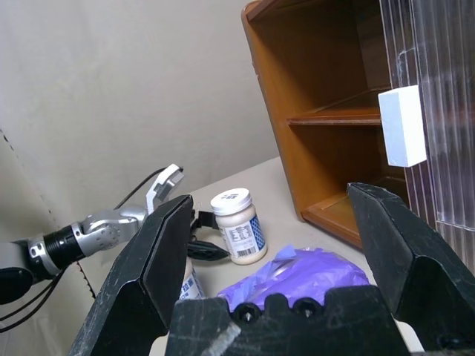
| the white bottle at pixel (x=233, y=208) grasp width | 0.053 metres |
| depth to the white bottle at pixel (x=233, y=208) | 0.383 metres |
